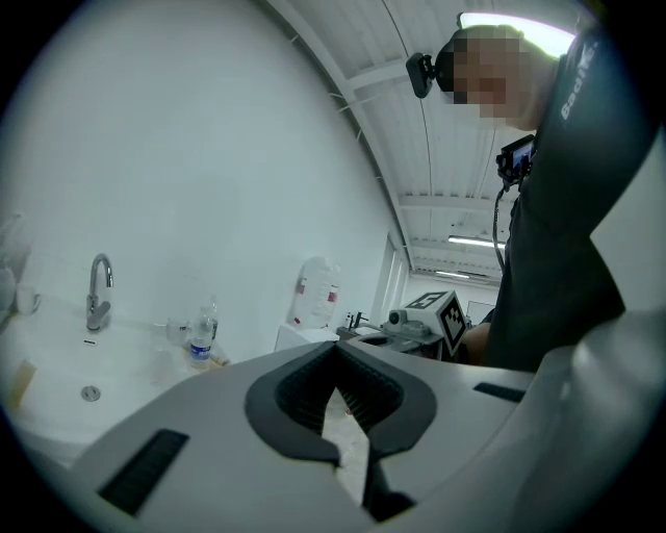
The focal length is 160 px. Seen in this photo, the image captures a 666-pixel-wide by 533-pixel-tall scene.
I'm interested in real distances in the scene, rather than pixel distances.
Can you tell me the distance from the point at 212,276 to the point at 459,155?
8.377 ft

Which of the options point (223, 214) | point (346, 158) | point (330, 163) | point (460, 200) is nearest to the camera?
point (223, 214)

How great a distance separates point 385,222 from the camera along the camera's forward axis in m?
2.595

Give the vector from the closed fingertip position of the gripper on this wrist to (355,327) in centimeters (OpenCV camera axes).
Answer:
(26.7, 69.3, 172.4)

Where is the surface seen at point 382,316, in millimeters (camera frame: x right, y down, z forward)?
(1263, 1291, 3798)

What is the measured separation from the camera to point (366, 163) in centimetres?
173.3

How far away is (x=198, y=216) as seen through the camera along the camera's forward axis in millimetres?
508

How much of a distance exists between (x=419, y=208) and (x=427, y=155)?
3.282 feet

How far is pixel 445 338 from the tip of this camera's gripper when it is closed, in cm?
14.4

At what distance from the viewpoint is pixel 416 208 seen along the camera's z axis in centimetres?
240.6

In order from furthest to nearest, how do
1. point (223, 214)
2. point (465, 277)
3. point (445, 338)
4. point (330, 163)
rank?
point (465, 277), point (330, 163), point (223, 214), point (445, 338)

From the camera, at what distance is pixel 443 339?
0.159 m

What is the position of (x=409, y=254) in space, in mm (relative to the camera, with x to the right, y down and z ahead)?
(2138, -332, 4119)

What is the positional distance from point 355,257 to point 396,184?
1522 mm

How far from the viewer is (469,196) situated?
1849 mm

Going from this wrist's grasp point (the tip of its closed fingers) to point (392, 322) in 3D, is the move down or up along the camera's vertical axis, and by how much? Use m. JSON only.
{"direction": "down", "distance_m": 0.032}

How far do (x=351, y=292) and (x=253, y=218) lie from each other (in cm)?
132.7

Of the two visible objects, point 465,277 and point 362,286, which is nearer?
point 362,286

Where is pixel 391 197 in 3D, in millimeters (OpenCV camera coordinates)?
(941, -1107, 2305)

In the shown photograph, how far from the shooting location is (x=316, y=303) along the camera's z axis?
935 mm

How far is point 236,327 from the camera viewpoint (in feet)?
2.334

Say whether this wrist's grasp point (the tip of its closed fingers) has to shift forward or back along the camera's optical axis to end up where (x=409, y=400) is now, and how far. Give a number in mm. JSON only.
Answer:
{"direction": "back", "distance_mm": 68}

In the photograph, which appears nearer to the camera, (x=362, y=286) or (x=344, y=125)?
(x=344, y=125)

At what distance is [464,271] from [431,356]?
528.7 centimetres

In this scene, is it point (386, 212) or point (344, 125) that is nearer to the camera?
point (344, 125)

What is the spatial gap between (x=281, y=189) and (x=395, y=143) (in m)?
1.637

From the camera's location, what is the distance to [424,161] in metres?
1.647
